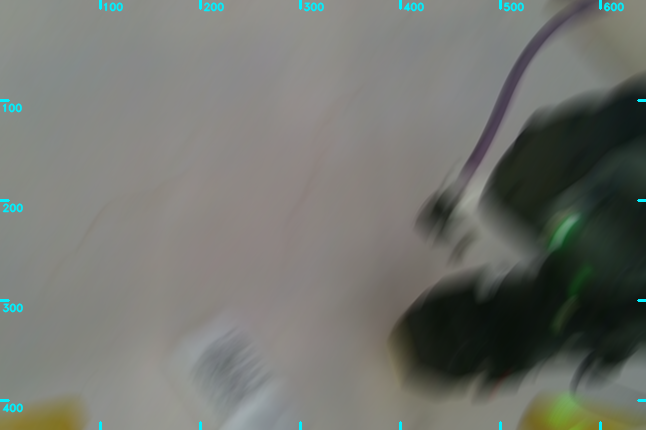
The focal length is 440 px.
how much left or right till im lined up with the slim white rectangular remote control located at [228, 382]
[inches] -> 1.8 left
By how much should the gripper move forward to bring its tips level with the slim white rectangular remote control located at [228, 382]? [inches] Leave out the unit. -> 6.2
